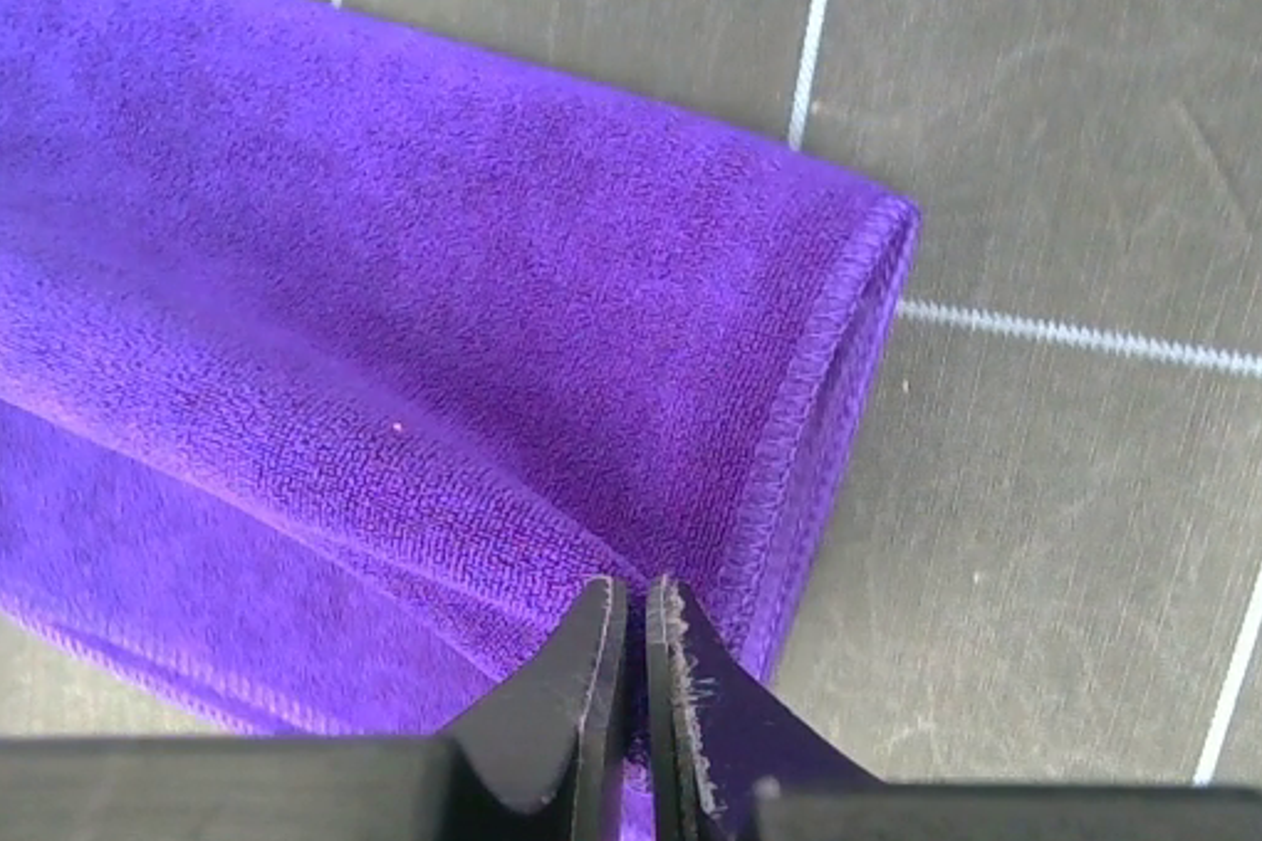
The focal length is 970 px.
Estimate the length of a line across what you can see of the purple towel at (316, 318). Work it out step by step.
Real size ≈ 17.4 cm
Opposite edges: (199, 710), (403, 30)
Size in the image = √((403 − 199)² + (710 − 30)²) = 710 px
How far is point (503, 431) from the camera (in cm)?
19.0
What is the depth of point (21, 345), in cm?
16.3
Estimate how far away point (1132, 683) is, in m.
0.193
